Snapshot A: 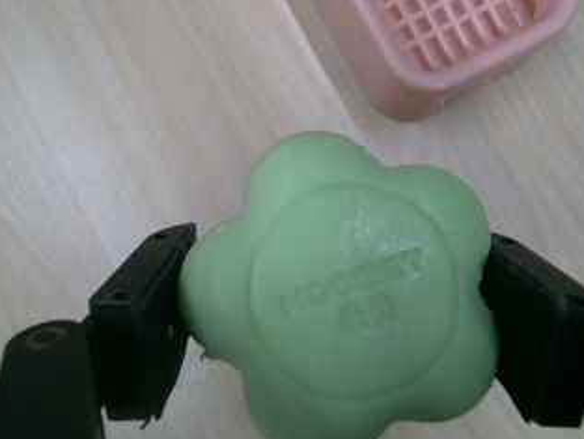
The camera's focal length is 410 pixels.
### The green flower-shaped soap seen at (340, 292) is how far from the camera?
67 millimetres.

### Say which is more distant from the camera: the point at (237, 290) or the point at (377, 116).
The point at (377, 116).

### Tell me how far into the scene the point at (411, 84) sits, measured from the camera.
153 millimetres.

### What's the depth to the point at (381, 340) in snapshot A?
67 millimetres.

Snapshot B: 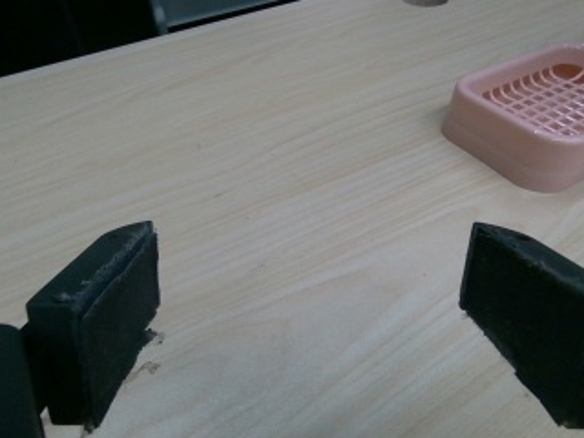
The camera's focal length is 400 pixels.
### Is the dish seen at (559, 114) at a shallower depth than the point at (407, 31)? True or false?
True.

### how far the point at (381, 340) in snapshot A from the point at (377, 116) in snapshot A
137 millimetres.

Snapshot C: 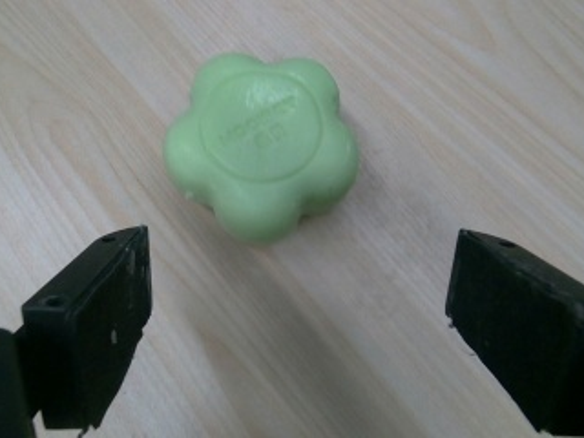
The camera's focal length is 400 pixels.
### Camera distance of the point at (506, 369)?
79 millimetres.

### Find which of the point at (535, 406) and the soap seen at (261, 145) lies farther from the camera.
The soap seen at (261, 145).

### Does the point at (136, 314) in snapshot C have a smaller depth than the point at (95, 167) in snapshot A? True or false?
True.

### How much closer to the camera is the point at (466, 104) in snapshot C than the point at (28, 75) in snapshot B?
177 millimetres.

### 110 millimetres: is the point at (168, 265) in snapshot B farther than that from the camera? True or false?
True.

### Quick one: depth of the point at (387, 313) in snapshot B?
180 millimetres.

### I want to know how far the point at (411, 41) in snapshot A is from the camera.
170 millimetres.

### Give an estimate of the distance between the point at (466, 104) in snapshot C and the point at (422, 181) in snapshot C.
40 millimetres.

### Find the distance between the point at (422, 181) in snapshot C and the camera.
164 millimetres.

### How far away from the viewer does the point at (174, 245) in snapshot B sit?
211 millimetres.

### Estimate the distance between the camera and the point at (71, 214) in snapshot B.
228 millimetres.

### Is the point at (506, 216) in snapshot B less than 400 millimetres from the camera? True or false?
True.

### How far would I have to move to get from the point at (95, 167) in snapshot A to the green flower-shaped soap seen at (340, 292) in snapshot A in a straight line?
148 millimetres.

